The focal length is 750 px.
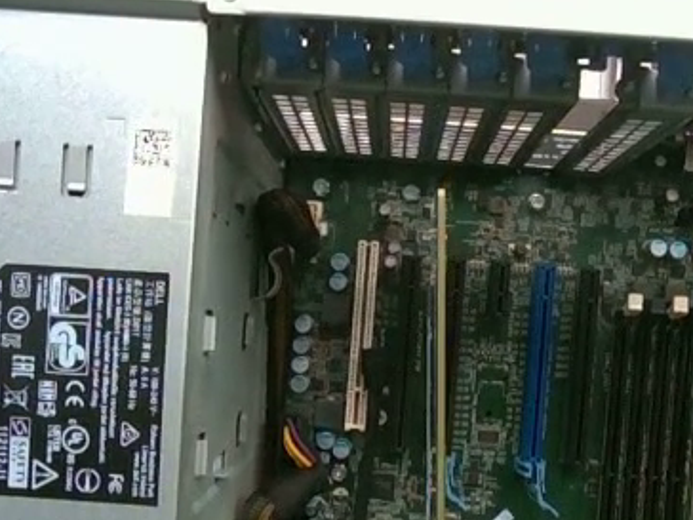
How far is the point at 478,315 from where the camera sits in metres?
0.345

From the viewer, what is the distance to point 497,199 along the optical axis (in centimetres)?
34.7

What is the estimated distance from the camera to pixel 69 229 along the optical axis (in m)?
0.210

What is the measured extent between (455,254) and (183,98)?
171mm

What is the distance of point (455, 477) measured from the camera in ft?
1.110

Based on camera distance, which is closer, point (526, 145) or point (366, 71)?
point (366, 71)

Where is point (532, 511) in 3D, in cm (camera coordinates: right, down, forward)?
(8.7, 11.7, 33.5)

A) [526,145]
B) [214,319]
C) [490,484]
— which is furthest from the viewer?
[490,484]

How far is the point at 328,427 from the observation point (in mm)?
340

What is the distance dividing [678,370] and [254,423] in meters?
0.194

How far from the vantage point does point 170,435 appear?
0.670ft

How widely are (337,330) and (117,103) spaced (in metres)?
0.164

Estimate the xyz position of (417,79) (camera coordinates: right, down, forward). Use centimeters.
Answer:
(2.3, -5.7, 24.5)

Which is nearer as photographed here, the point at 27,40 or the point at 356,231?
the point at 27,40

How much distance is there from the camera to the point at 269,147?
317 millimetres

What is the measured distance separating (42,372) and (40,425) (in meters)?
0.015

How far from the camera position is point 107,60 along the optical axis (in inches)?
8.40
